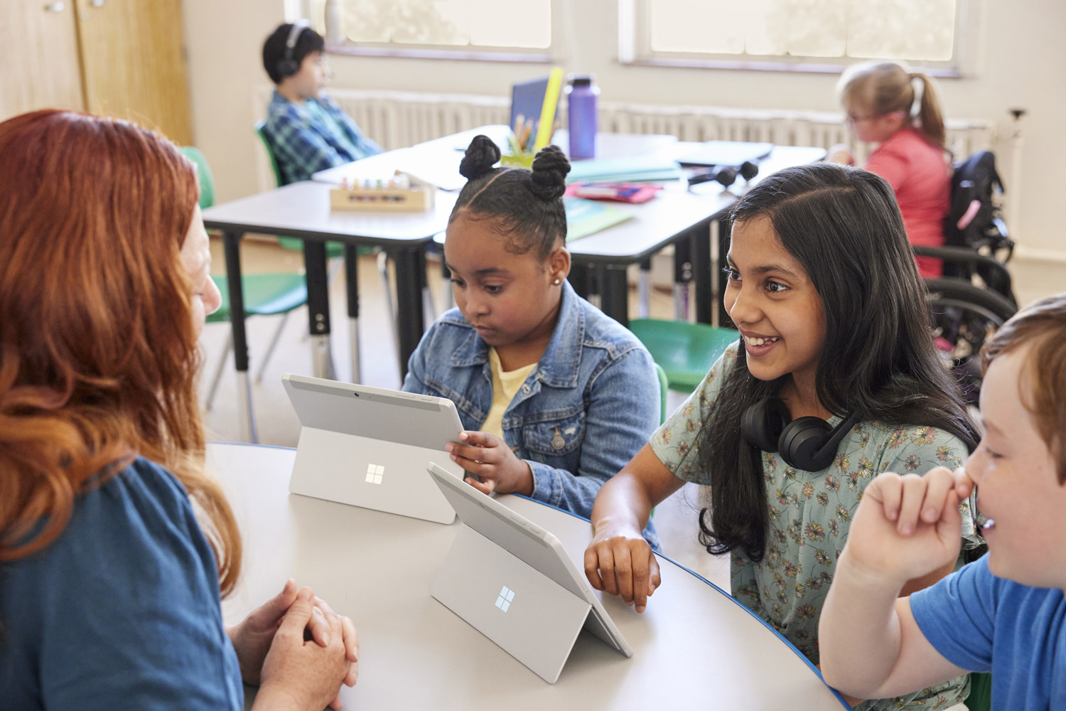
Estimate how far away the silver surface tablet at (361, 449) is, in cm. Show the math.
Opposite edges: (298, 442), (463, 469)
Real size ≈ 19.6 cm
Size in the image = √((463 − 298)² + (469 − 442)²) = 167 px
Focal length ≈ 1010 px
Distance from the camera = focal length × real size ÷ size in the image = 1010 × 19.6 ÷ 167 = 118.5 cm
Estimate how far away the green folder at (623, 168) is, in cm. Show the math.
Opposite edges: (569, 171), (681, 167)
Real size ≈ 30.9 cm
Size in the image = √((681 − 569)² + (171 − 167)²) = 112 px
Distance from the camera = focal length × real size ÷ size in the image = 1010 × 30.9 ÷ 112 = 278.7 cm
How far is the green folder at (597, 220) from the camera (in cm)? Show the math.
Opposite edges: (566, 219), (632, 215)
Real size ≈ 15.8 cm
Size in the image = √((632 − 566)² + (219 − 215)²) = 66 px
Distance from the camera = focal length × real size ÷ size in the image = 1010 × 15.8 ÷ 66 = 241.8 cm
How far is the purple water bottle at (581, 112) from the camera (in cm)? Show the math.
Opposite edges: (584, 75), (579, 159)
Real size ≈ 25.1 cm
Size in the image = √((584 − 579)² + (159 − 75)²) = 84 px
Distance from the camera = focal length × real size ÷ size in the image = 1010 × 25.1 ÷ 84 = 301.8 cm
